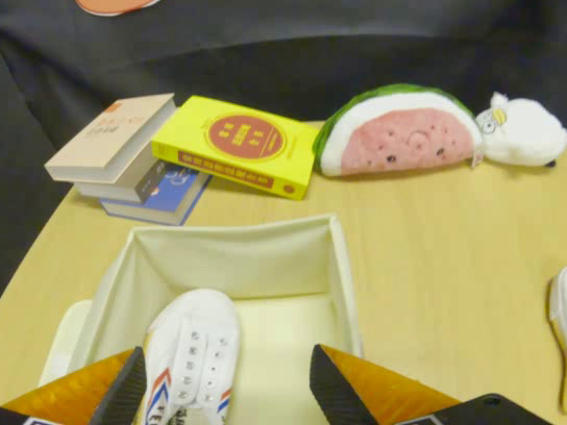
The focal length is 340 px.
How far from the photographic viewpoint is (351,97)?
2.503 ft

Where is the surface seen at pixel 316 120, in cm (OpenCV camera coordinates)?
(8.6, -26.1, 80.8)

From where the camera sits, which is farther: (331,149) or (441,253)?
(331,149)

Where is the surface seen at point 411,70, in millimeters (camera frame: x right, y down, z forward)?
(320, -384, 699)

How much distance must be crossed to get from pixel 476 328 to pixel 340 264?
0.233 m

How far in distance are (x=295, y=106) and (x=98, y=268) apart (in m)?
0.607

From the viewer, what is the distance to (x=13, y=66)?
610 millimetres

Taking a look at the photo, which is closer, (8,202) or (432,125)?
(432,125)

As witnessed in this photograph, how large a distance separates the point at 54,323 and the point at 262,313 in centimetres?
30.2

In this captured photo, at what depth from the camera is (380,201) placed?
1.702 feet

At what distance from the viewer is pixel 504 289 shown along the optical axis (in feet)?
1.185

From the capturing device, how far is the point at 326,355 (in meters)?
0.142

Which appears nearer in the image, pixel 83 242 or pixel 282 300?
pixel 282 300

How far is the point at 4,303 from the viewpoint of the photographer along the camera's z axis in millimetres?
397

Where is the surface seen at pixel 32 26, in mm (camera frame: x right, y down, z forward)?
(-633, -571, 556)

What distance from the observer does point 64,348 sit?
1.105 feet

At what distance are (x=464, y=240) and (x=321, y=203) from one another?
23.3 centimetres

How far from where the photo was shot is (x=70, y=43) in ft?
2.060

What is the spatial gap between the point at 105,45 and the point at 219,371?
84.4 cm

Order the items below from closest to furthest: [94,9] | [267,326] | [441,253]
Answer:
1. [267,326]
2. [441,253]
3. [94,9]

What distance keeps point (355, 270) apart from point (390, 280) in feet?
0.160

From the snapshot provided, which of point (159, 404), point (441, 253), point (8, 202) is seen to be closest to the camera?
point (159, 404)

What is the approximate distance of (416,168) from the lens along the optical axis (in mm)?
537
